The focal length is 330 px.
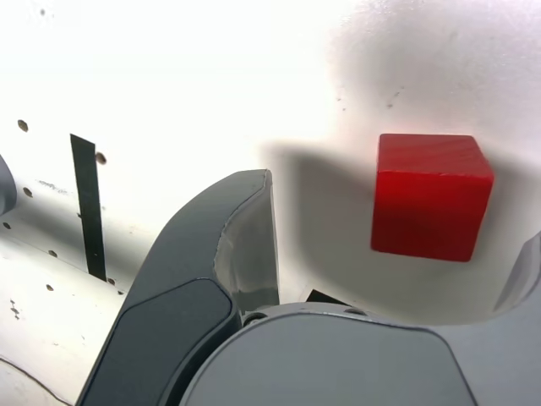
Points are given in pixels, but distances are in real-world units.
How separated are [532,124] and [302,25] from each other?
4.12 inches

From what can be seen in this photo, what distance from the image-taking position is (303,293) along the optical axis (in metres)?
0.231

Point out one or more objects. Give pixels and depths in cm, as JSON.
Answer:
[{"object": "red cube", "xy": [431, 196], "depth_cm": 11.5}]

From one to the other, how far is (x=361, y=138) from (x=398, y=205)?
0.170 ft

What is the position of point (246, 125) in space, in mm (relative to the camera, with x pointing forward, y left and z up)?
(176, 11, 42)

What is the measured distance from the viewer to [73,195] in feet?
0.836

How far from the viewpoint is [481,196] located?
10.9cm

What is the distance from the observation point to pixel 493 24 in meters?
0.122

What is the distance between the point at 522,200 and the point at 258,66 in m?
0.139

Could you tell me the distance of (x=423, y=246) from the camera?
4.88 inches

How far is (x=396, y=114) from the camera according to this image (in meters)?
0.149

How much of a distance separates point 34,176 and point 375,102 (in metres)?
0.259

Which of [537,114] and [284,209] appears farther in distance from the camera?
[284,209]

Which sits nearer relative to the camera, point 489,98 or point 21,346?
point 489,98

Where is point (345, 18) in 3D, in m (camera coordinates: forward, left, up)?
(0.136, -0.032, 0.077)

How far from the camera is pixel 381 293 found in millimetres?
208

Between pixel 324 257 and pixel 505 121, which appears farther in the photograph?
pixel 324 257

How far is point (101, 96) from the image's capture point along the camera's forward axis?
0.196 meters
